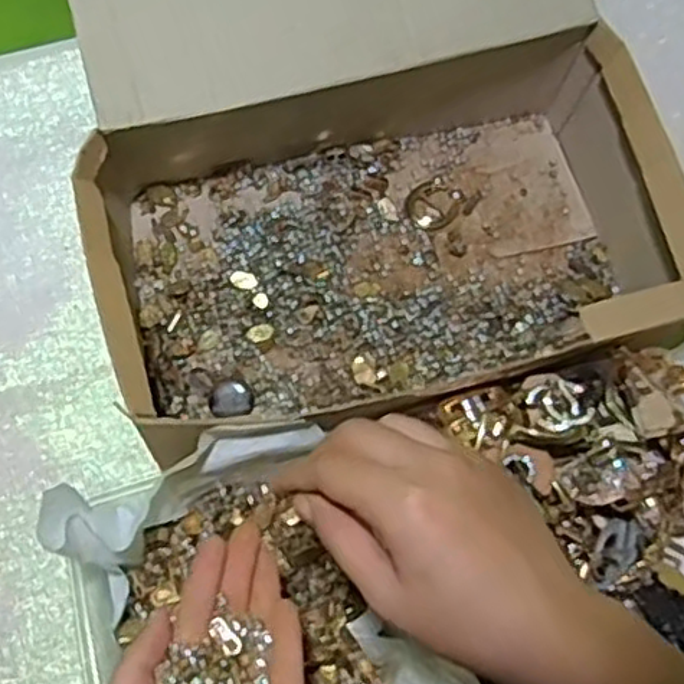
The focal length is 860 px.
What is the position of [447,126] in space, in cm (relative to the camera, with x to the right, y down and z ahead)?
(7.5, -15.9, 62.7)

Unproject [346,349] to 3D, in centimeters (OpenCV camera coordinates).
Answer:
(0.1, 0.3, 56.0)

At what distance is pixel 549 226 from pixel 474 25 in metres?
0.149

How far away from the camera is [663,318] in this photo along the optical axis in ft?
1.546

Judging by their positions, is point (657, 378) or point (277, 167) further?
point (277, 167)

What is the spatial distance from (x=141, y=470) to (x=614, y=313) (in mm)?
290

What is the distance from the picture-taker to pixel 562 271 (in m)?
0.587

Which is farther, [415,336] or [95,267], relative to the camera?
[415,336]

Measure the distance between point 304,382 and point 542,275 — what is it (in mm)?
174

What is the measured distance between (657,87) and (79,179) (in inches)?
16.55

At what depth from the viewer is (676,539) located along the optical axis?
1.754 ft

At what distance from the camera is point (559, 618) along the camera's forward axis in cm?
31.6

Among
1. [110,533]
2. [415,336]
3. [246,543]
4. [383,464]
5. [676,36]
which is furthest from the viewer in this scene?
[676,36]

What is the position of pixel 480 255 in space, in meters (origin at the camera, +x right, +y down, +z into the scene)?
(0.091, -0.060, 0.592)

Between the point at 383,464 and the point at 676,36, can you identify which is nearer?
the point at 383,464

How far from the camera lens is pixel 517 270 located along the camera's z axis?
58.7 cm

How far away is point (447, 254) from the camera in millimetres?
591

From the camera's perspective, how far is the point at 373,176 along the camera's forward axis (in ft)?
1.994

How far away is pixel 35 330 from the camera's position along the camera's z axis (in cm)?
56.2

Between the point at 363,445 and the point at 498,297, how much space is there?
0.258 metres

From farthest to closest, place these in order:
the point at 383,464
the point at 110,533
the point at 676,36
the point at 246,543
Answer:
the point at 676,36, the point at 110,533, the point at 246,543, the point at 383,464

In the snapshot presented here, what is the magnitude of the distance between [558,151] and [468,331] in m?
0.157

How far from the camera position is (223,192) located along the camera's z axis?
59.7 cm
